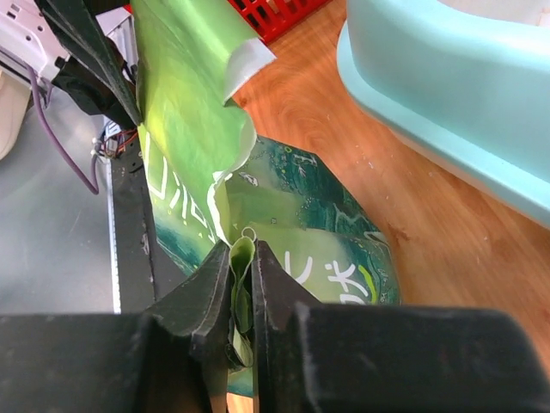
camera distance: the point at column 471, row 144 less than the point at column 122, row 75? Return a boolean.
false
What's the straight distance from the point at column 256, row 105 over to the point at column 471, row 144? In millimeters, please.
I get 290 millimetres.
Determine whether the point at column 282, row 16 or the point at column 527, row 111 is closer to the camera.
That's the point at column 527, row 111.
distance the point at column 527, row 111 and the point at column 282, row 16
In millimeters, please.
I'd say 364 millimetres.
Along the viewing direction, how far away is the point at column 145, row 117? In millimeters, please.
About 204 millimetres from the camera.
i need the depth for the point at column 333, row 116
In millimeters, please.
Roughly 406 millimetres.
How far is the point at column 256, row 105 from where the picture was taken? In millimeters, please.
465 millimetres.
